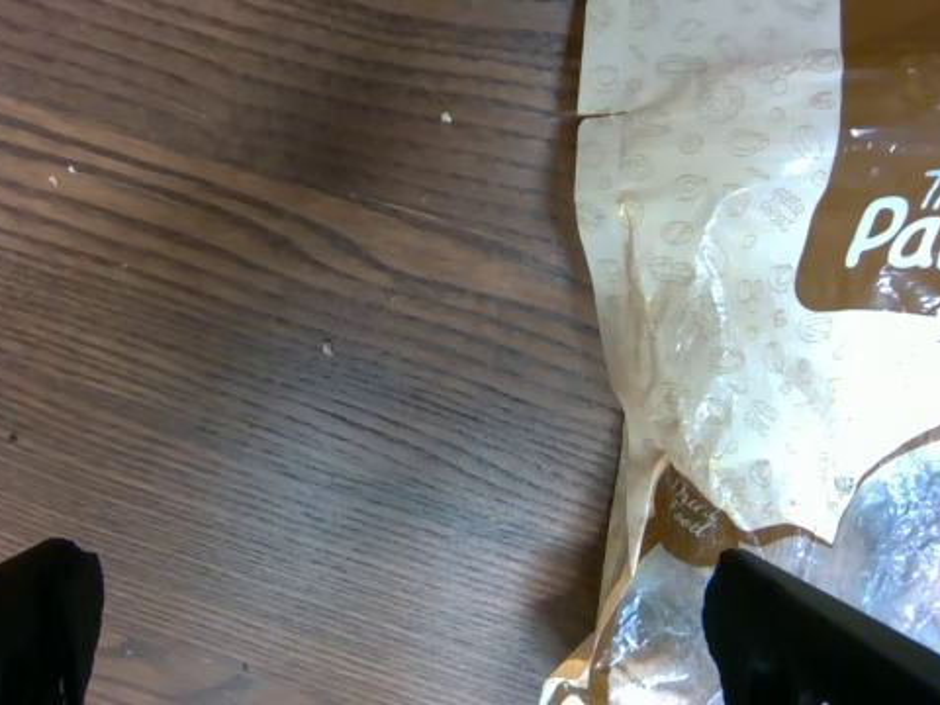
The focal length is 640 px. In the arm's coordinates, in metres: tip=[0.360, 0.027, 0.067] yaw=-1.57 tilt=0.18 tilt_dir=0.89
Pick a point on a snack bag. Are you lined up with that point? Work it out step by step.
Snack bag: at (799, 140)
Where the gripper would land: (430, 387)
Error right in the image ≈ 0.065 m
Error up in the image ≈ 0.063 m
Image right, in the arm's axes = (cos(yaw), sin(yaw)) = (cos(-1.57), sin(-1.57)) = (0.001, -1.000)
Image up, in the arm's axes = (-sin(yaw), cos(yaw)) = (1.000, 0.001)
Move = error right * image right + error up * image up = 0.065 * (0.001, -1.000) + 0.063 * (1.000, 0.001) = (0.063, -0.065) m
Target = tip + move = (0.360, 0.027) + (0.063, -0.065) = (0.423, -0.038) m
Length of the move = sqrt(0.063^2 + (-0.065)^2) = 0.091 m
Lined up (within 0.02 m)? 0.091 >= 0.02, so no
